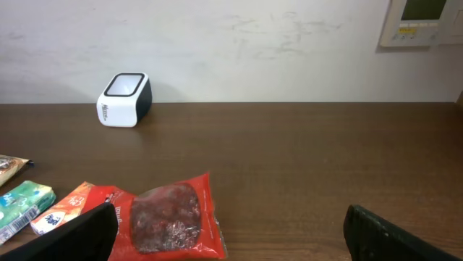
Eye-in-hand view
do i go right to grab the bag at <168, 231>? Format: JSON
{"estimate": false}
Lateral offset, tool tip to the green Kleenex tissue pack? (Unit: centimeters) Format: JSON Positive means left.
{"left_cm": 25.6}
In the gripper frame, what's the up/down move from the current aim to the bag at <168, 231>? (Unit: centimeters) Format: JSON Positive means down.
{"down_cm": 12.8}
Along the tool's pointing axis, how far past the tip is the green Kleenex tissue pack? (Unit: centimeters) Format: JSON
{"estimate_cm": 16.0}
